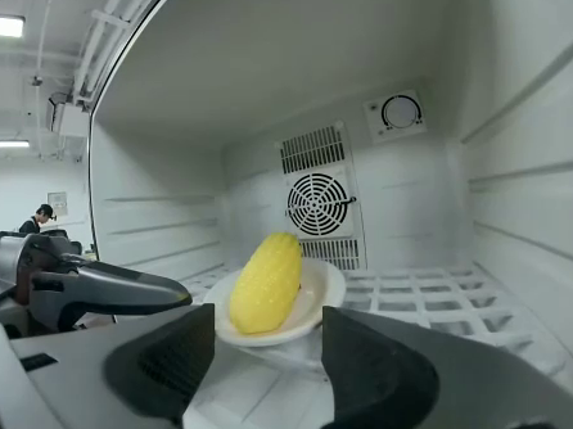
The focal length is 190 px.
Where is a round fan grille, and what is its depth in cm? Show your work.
Location: (317, 199)
Edges: (318, 174), (318, 235)
Apparent span = 235 - 174 = 61 px
Actual span ~ 8.1 cm
Depth = focal length * actual span / apparent span = 190 * 8.1 / 61 = 25.2 cm
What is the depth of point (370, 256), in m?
0.219
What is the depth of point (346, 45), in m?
0.135
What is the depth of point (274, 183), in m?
0.286
